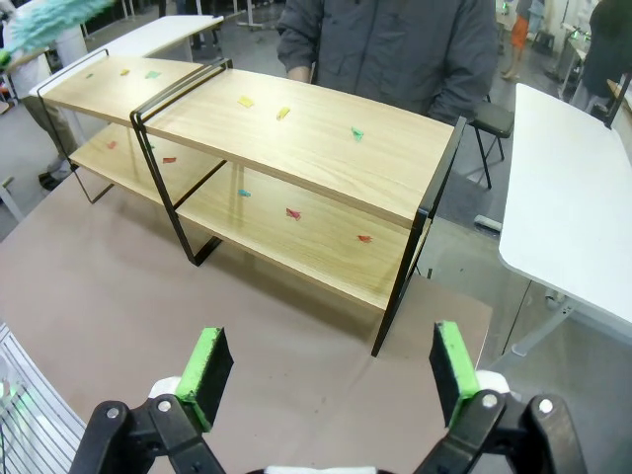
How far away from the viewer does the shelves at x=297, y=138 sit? I'd say 16.6 in.
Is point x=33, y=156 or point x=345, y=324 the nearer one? Closer: point x=345, y=324
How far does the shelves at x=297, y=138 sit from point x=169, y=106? 8.7 in
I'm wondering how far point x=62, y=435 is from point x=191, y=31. roughly 78.9 in
